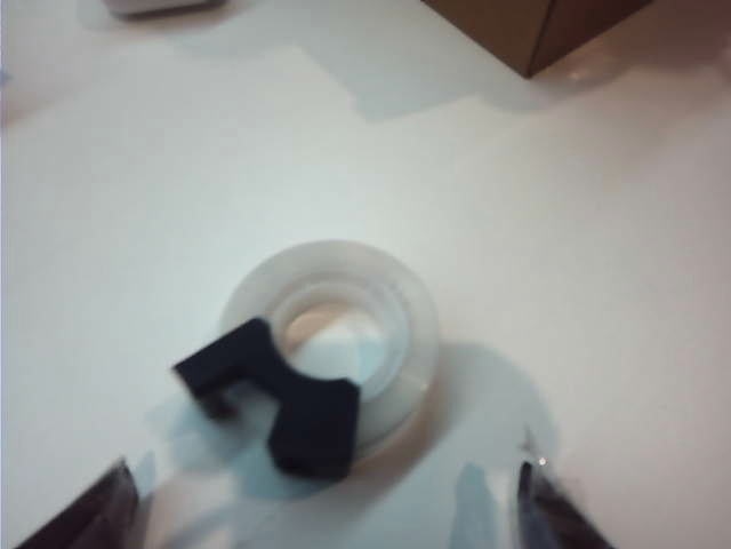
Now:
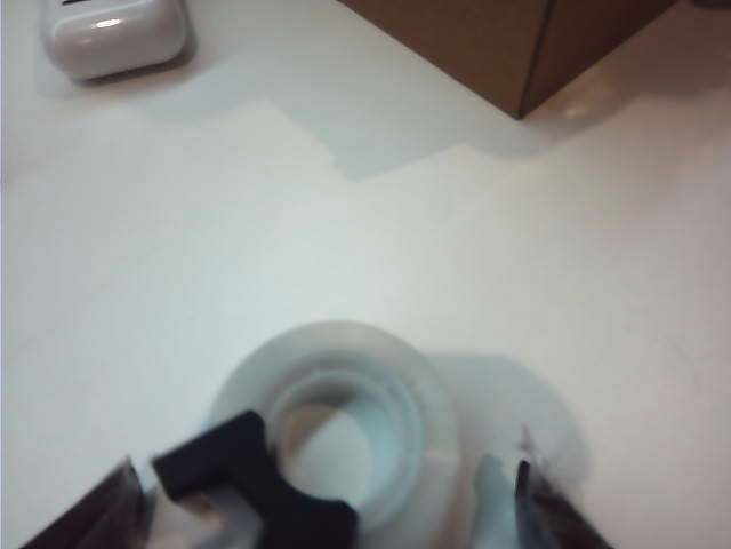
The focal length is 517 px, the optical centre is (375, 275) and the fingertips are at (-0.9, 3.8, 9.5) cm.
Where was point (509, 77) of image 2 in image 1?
[521, 38]
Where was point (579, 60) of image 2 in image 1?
[582, 31]
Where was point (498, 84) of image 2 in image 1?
[510, 44]
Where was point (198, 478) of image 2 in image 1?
[216, 376]
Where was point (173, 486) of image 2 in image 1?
[194, 384]
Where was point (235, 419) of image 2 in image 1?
[244, 324]
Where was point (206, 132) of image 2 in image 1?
[236, 71]
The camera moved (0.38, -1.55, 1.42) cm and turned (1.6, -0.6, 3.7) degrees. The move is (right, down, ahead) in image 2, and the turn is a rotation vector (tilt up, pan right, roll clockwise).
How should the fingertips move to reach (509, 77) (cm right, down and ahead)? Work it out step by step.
Match in image 1: (521, 38)
Lens distortion: small
Without the rotation = (521, 38) rotated by (-1.6, 0.6, -3.7) degrees = (510, 46)
Disparity in y = 46 − 77 = -31 px
Pixels from centre = 46 − 275 = -229 px
Depth = (focal length × move down − pixels from centre × move ahead) ÷ disparity = (517 × (-1.55) − (-229) × 1.42) ÷ (-31) = (-801.35 − (-325.18)) ÷ (-31) = -476.17 ÷ (-31) = 15.4 cm
Right of the camera = (x − centre x) × depth ÷ focal length = (509 − 375) × 15.4 ÷ 517 = 4.0 cm
Down from the camera = (y − centre y) × depth ÷ focal length = (77 − 275) × 15.4 ÷ 517 = -5.9 cm
Offset = (right, down, depth) − fingertips = (4.0, -5.9, 15.4) − (-0.9, 3.8, 9.5) = (4.9, -9.7, 5.9) cm
Between the fingers? no
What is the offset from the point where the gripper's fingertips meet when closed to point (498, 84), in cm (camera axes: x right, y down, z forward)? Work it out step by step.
Match in image 1: (510, 44)
Lens distortion: small
Without the rotation = (510, 44) rotated by (-1.6, 0.6, -3.7) degrees = (500, 52)
Disparity in y = 52 − 84 = -32 px
Pixels from centre = 52 − 275 = -223 px
Depth = (focal length × move down − pixels from centre × move ahead) ÷ disparity = (517 × (-1.55) − (-223) × 1.42) ÷ (-32) = (-801.35 − (-316.66)) ÷ (-32) = -484.69 ÷ (-32) = 15.1 cm
Right of the camera = (x − centre x) × depth ÷ focal length = (498 − 375) × 15.1 ÷ 517 = 3.6 cm
Down from the camera = (y − centre y) × depth ÷ focal length = (84 − 275) × 15.1 ÷ 517 = -5.6 cm
Offset = (right, down, depth) − fingertips = (3.6, -5.6, 15.1) − (-0.9, 3.8, 9.5) = (4.5, -9.4, 5.6) cm
Between the fingers? no
